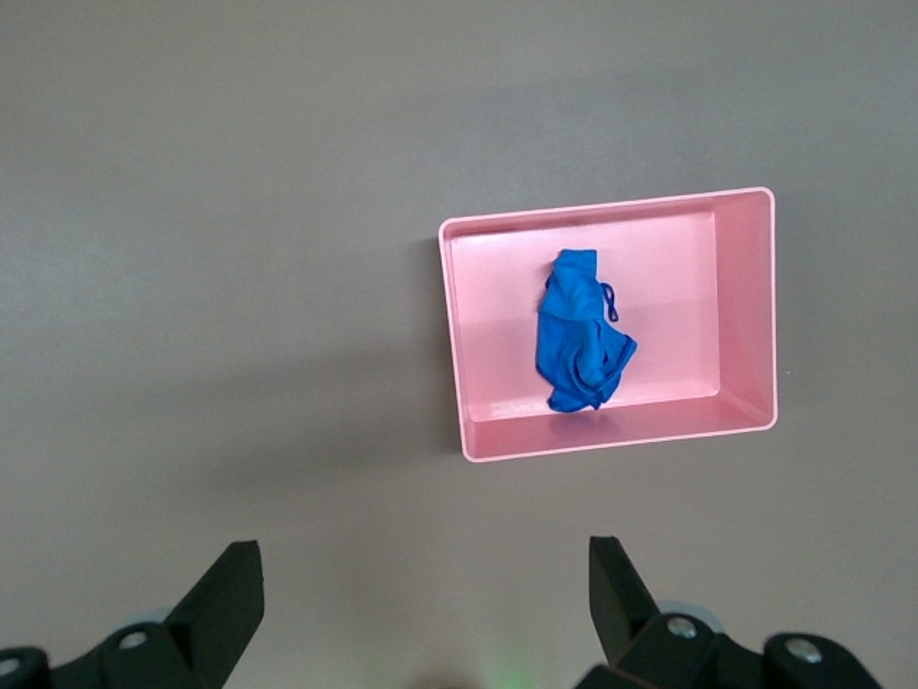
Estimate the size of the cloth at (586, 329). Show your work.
Actual size ≈ 17.3 cm
Edge pixels: (586, 250), (586, 405)
Size in pixels = 405 - 250 = 155 px
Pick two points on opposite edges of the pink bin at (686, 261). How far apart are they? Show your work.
Actual size ≈ 33.6 cm
Edge pixels: (452, 341), (773, 308)
Size in pixels = √((773 - 452)² + (341 - 308)²) = 323 px
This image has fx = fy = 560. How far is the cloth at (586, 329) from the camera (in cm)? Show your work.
Distance = focal length · actual size / size in pixels = 560 · 17.3 / 155 = 62.5 cm
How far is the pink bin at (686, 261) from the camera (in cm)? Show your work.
Distance = focal length · actual size / size in pixels = 560 · 33.6 / 323 = 58.3 cm
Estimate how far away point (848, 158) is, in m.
0.612
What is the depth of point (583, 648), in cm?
70.5
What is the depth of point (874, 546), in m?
0.691
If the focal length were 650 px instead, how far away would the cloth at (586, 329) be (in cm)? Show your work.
Distance = focal length · actual size / size in pixels = 650 · 17.3 / 155 = 72.5 cm
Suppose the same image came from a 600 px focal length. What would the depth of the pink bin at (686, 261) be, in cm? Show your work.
Distance = focal length · actual size / size in pixels = 600 · 33.6 / 323 = 62.4 cm
